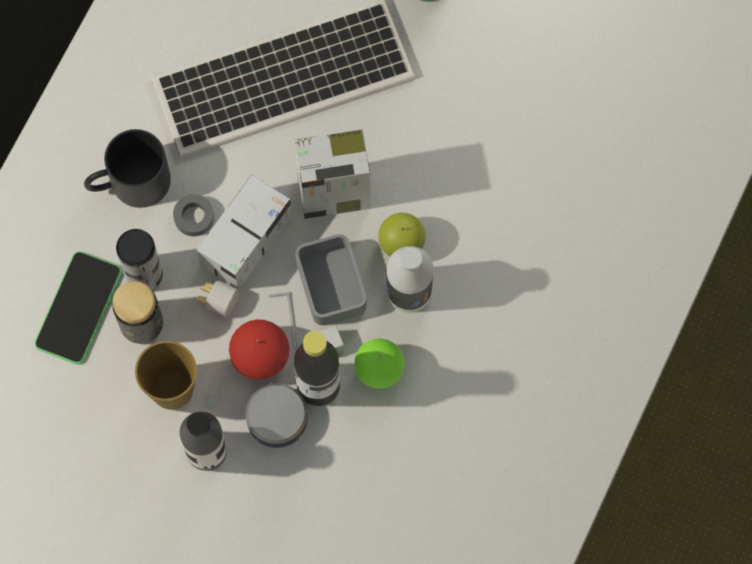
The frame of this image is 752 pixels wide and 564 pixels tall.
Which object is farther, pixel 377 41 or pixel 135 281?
pixel 377 41

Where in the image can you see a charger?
[219, 297]

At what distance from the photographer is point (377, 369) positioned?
126.26 inches

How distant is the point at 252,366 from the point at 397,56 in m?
0.516

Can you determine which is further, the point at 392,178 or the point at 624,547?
the point at 624,547

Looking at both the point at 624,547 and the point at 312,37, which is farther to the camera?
the point at 624,547

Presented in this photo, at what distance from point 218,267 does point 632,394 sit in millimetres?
601

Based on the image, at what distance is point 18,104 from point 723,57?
1.125 metres

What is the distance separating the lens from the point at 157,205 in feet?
10.950

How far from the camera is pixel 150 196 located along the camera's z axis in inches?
129.86

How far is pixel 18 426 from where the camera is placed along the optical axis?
127.79 inches

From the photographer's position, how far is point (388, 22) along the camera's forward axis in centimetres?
340.3

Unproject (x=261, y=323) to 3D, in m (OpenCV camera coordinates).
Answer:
(-0.157, 0.057, 3.218)

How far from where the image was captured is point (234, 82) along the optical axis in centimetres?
337.3

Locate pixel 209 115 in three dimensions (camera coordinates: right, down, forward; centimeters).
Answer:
(-23.8, -23.8, 335.8)

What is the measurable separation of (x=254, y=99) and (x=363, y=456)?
1.778 feet

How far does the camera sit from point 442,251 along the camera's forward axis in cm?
331.9

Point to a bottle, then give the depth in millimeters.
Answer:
(203, 441), 3099 millimeters

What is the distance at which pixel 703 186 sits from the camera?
10.982 ft
